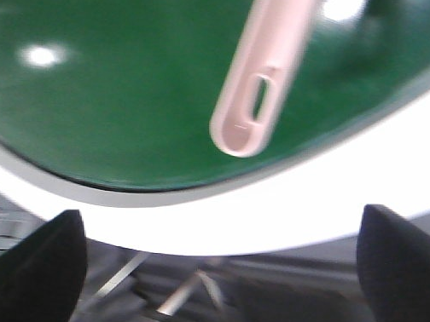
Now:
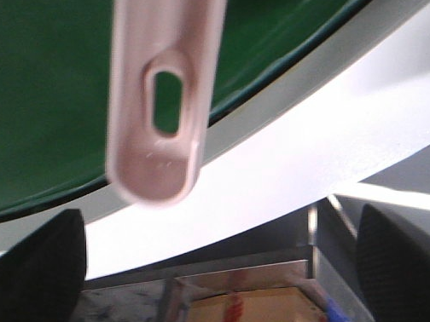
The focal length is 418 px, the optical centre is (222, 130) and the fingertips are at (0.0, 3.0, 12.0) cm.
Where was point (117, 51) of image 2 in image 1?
[243, 56]
